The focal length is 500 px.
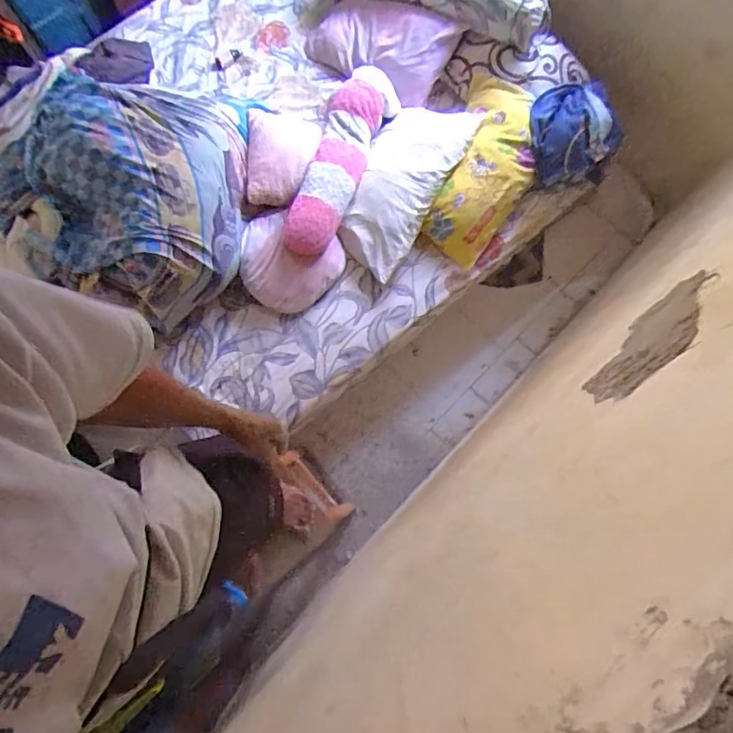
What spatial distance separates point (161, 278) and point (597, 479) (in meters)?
1.44

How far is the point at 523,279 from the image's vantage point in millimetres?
2277

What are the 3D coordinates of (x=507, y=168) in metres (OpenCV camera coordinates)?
(0.522, -0.729, 1.854)

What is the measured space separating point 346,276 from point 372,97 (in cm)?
64.9

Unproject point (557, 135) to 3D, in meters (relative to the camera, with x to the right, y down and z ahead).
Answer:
(0.701, -0.847, 1.841)

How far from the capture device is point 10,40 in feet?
6.91

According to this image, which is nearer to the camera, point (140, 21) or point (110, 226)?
point (110, 226)

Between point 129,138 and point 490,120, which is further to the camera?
point 490,120

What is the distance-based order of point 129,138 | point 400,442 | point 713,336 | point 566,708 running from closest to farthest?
point 566,708 → point 713,336 → point 129,138 → point 400,442

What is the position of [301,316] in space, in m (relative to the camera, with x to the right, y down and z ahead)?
(-0.242, -0.184, 1.860)

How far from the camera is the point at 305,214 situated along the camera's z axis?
1.76 metres

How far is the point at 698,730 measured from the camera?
0.776ft

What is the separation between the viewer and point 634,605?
35.7 cm

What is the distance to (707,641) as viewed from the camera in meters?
0.28

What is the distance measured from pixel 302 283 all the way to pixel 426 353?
2.079 feet

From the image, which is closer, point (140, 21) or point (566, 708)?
point (566, 708)

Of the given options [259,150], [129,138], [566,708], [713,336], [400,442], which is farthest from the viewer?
[400,442]

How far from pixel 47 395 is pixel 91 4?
2658 mm

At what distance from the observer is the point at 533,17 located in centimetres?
180.3

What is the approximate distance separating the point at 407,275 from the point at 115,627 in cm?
163.4

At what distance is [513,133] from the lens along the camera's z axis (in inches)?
73.19

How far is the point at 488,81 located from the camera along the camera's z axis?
74.79 inches

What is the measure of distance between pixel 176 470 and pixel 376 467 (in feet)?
5.13
